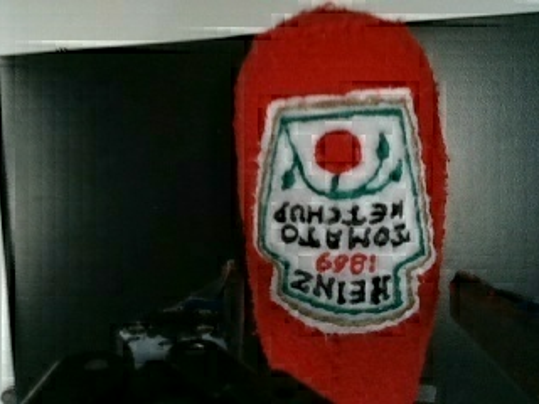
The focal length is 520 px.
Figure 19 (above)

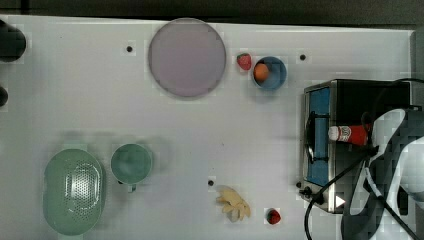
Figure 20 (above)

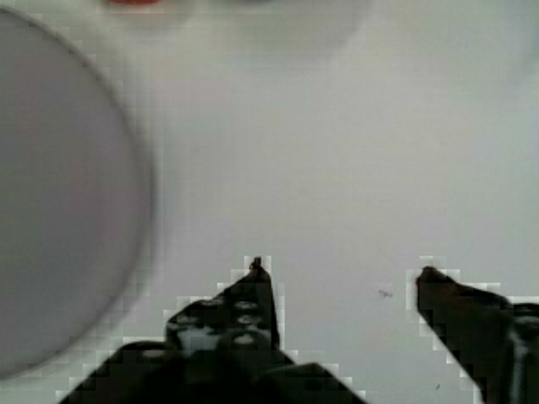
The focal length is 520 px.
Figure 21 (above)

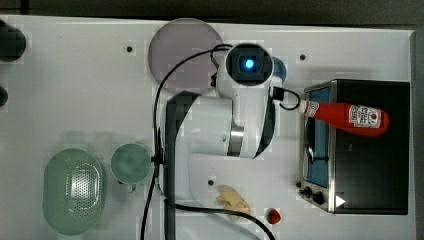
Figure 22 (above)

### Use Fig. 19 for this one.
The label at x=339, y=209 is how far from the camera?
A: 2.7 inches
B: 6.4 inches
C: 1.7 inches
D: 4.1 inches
B

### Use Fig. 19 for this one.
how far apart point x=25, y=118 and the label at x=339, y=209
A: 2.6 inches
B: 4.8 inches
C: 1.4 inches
B

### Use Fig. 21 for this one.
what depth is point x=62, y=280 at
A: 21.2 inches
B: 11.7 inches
B

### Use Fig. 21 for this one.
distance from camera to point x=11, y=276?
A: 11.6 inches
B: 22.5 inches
A

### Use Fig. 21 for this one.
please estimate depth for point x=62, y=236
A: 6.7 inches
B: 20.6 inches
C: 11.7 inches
C

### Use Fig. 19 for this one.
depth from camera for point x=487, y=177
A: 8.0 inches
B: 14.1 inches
A

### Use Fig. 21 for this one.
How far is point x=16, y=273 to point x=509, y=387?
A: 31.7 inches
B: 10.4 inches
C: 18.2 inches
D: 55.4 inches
B

